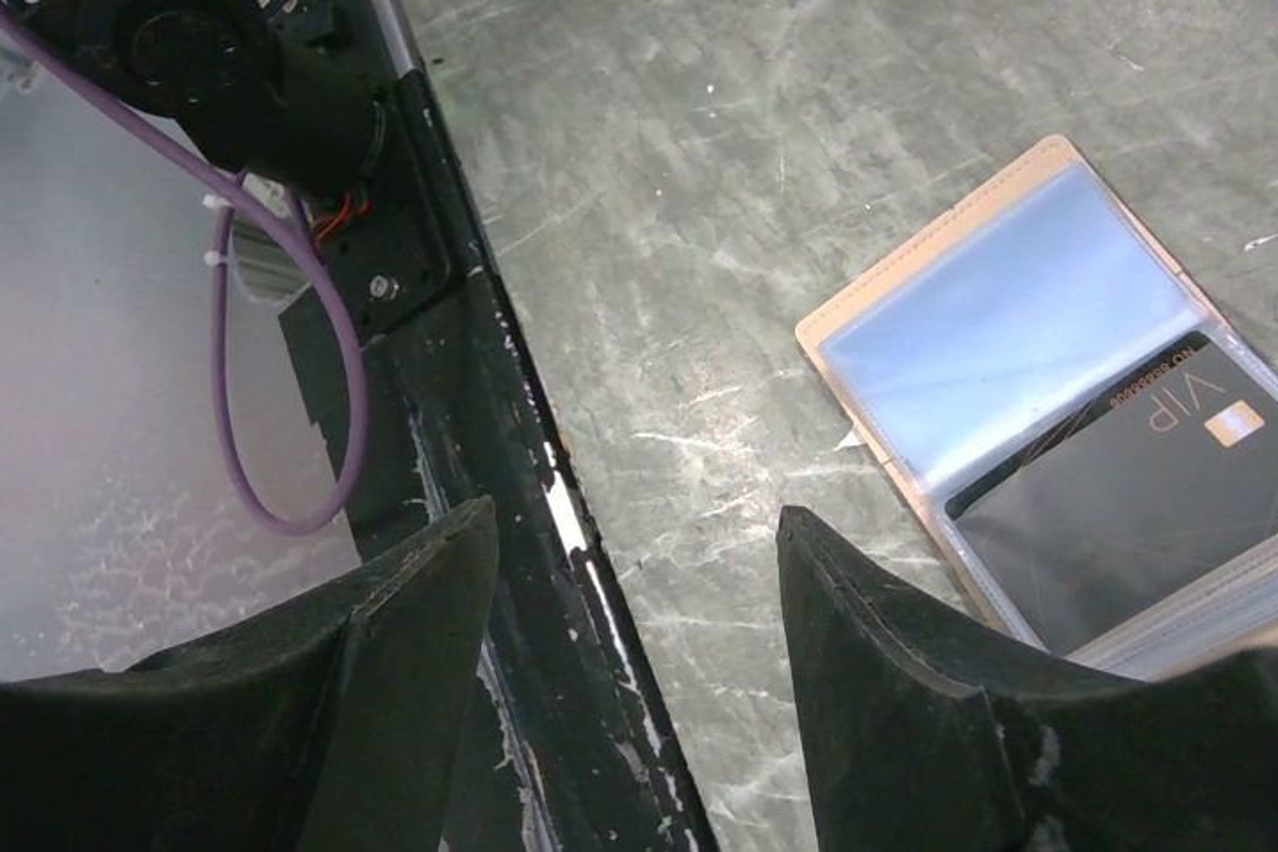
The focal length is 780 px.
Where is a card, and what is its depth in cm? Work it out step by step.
Location: (1180, 471)
Endpoints: (1090, 404), (1206, 573)
Apparent span = √((1206 − 1090)² + (573 − 404)²) = 205 px
Real span ≈ 5.3 cm
Depth = focal length × real span / apparent span = 780 × 5.3 / 205 = 20.2 cm
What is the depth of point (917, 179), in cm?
26.6
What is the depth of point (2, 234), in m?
0.555
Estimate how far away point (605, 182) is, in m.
0.325
